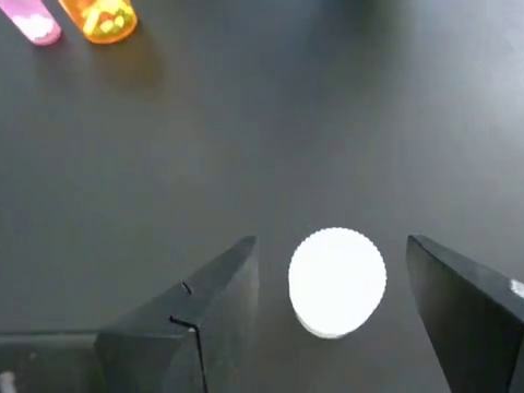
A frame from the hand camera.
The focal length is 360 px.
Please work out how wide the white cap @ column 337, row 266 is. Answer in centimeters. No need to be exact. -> Roughly 3 cm.
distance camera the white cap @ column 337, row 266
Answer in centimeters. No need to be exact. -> Roughly 12 cm.
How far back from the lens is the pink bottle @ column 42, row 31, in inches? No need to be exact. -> Roughly 9 in.
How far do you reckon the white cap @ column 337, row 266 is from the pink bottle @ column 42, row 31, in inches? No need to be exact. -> Roughly 10 in.
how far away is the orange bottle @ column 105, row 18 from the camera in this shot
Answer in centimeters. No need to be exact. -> Roughly 24 cm.
